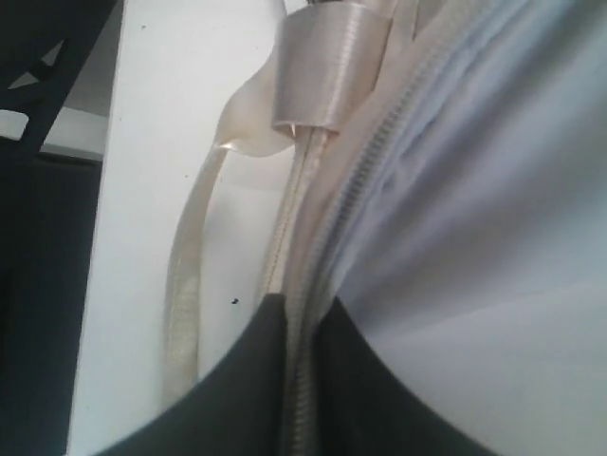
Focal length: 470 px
In this photo, of pixel (96, 324) and pixel (306, 386), the one closer to the camera is pixel (306, 386).
The range from the camera to pixel (197, 241) is 25 cm.
The distance between the lens and pixel (127, 229) is 25 cm.
The vector from pixel (350, 392) to pixel (81, 382) has a length of 21 cm.
